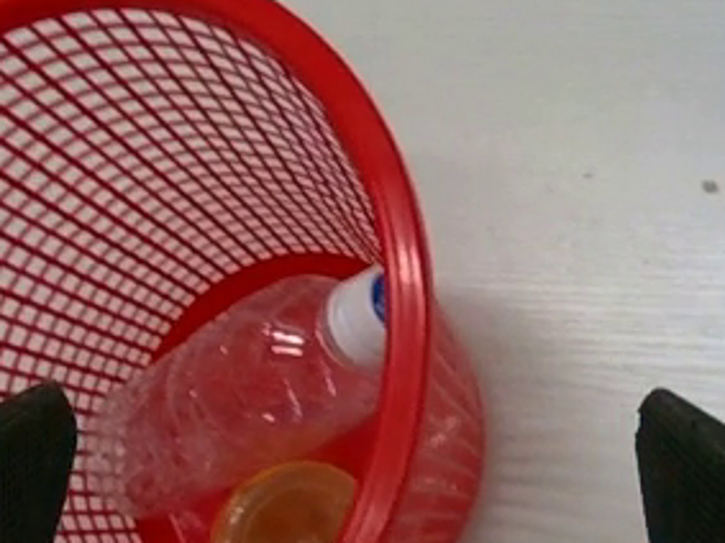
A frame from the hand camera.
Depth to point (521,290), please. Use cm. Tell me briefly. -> Point (521,290) sits 46.4 cm from the camera.
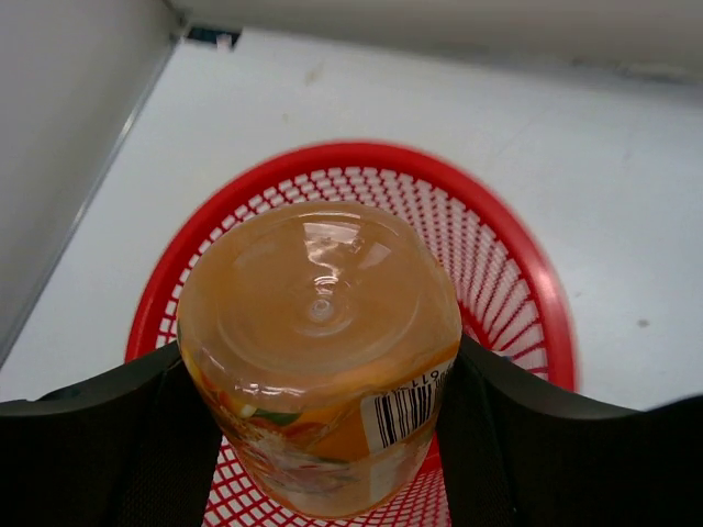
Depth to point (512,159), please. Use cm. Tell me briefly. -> Point (512,159) sits 42.9 cm from the camera.
